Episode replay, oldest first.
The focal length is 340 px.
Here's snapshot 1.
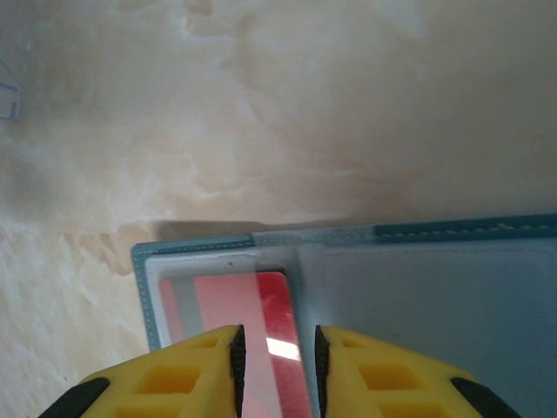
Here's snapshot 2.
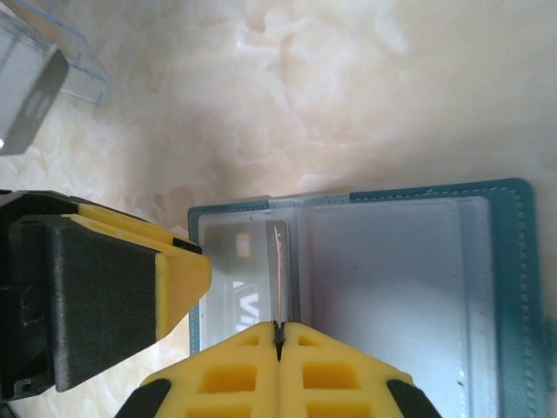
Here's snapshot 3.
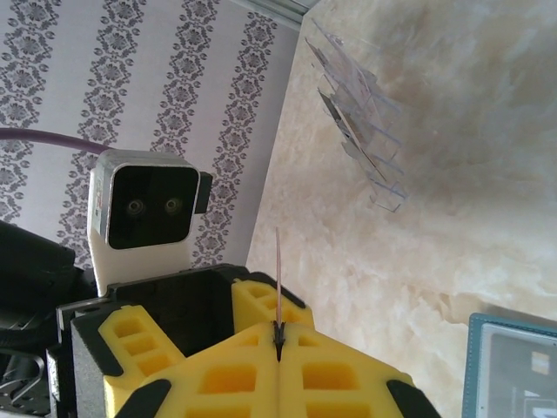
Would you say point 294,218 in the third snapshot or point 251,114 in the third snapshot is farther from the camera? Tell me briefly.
Farther: point 251,114 in the third snapshot
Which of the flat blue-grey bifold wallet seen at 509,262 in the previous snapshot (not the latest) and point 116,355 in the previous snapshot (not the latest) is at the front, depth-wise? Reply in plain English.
The flat blue-grey bifold wallet seen at 509,262 in the previous snapshot (not the latest), I think.
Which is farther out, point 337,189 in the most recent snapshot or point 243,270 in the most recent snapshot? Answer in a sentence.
The more distant is point 337,189 in the most recent snapshot.
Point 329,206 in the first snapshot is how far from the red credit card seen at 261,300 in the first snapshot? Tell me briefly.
Roughly 1.4 inches in a straight line.
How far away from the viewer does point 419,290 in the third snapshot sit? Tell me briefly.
It's 11.8 inches away.
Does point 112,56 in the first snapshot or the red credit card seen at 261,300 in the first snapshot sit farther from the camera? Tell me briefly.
I'd go with point 112,56 in the first snapshot.
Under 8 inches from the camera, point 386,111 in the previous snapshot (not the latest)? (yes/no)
Yes.
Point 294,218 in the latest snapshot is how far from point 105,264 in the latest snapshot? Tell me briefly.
16.4 inches or so.
